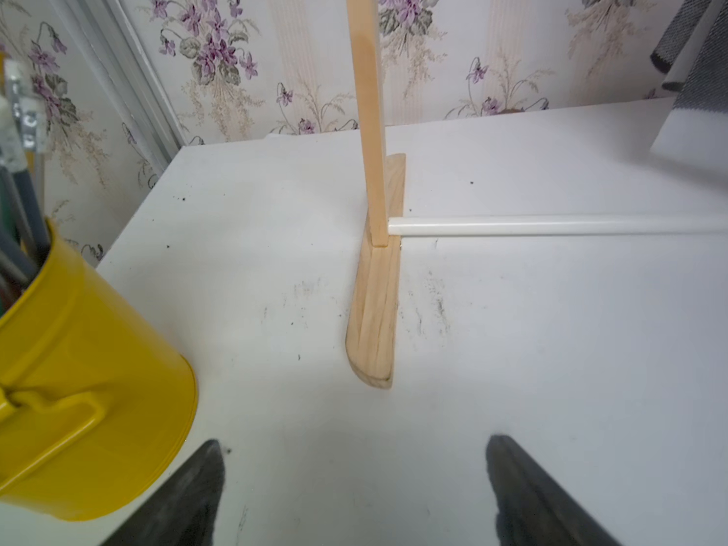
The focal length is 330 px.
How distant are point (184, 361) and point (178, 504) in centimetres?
16.3

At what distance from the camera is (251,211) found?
31.9 cm

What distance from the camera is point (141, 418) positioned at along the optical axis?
6.21 inches

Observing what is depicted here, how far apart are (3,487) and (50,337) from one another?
0.179 ft

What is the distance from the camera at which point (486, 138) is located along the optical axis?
356 mm

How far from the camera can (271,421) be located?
190mm

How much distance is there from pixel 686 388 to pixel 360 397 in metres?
0.170

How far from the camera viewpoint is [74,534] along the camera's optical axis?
165 millimetres

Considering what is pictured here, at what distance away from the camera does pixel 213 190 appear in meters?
0.351

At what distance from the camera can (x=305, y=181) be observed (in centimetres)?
34.2

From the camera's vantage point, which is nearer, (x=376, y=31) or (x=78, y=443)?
(x=78, y=443)

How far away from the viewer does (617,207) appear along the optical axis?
0.872 feet

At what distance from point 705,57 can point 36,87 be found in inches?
21.37

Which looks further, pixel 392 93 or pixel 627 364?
pixel 392 93

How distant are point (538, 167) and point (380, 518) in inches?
11.80

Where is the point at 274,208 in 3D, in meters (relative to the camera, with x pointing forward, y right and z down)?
(0.318, -0.088, -0.059)

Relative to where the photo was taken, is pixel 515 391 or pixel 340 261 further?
pixel 340 261

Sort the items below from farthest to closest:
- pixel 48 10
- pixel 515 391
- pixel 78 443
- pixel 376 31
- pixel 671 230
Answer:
1. pixel 48 10
2. pixel 671 230
3. pixel 515 391
4. pixel 376 31
5. pixel 78 443

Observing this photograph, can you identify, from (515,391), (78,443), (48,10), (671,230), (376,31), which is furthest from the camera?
(48,10)

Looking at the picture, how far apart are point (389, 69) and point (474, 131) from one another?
0.411 ft

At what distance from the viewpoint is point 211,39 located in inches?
14.79

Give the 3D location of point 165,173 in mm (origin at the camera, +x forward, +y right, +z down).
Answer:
(385, -237, -111)

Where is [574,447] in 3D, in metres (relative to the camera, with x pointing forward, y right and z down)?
(0.163, 0.102, 0.079)
